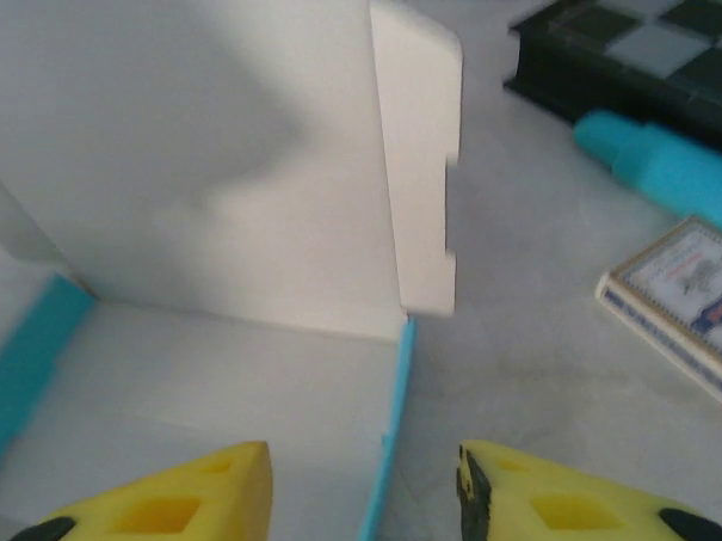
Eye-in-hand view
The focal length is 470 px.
In a Cartesian frame with y pointing up over the image, would subtracting the y of the card pack at [684, 300] from the y of the teal tube at [672, 167] give a positive or negative number?
Answer:
Positive
Scanning the photo bottom row first and moving up, which gets encountered later, the card pack at [684, 300] or the teal tube at [672, 167]?
Answer:
The teal tube
Quick one, camera's view: which side of the teal tube at [672, 167] is closer to the gripper, right or left?
Answer:
Left
